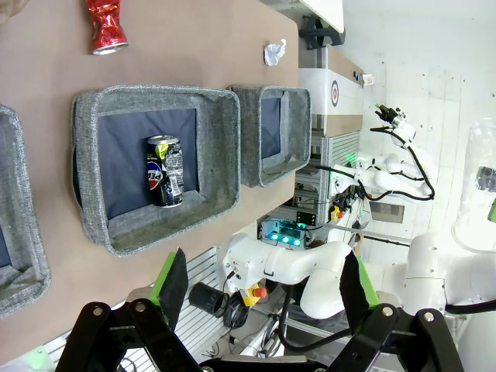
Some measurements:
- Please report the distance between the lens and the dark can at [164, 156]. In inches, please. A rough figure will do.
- about 17 inches
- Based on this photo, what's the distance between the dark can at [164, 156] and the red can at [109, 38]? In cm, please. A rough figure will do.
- about 20 centimeters
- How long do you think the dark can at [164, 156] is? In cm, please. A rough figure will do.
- about 11 centimeters
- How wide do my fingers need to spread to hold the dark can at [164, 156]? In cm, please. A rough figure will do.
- about 6 centimeters
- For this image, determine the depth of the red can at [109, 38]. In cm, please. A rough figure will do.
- about 30 centimeters
